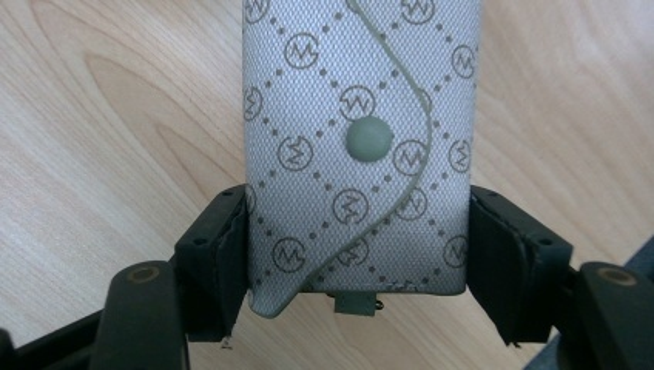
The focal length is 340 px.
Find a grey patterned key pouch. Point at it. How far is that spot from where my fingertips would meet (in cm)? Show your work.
Where the fingertips would meet: at (352, 204), depth ≈ 11.2 cm
Grey patterned key pouch: at (360, 65), depth ≈ 7.7 cm
Forward = object depth − fingertip depth = 7.7 − 11.2 = -3.5 cm
Right of the fingertips ≈ -0.1 cm
Down from the fingertips ≈ -3.4 cm
Total distance = √(forward² + right² + down²) = √((-3.5)² + (-0.1)² + (-3.4)²) = 4.9 cm
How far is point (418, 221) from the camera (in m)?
0.081
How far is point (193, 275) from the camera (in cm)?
6.7
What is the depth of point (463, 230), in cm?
8.4
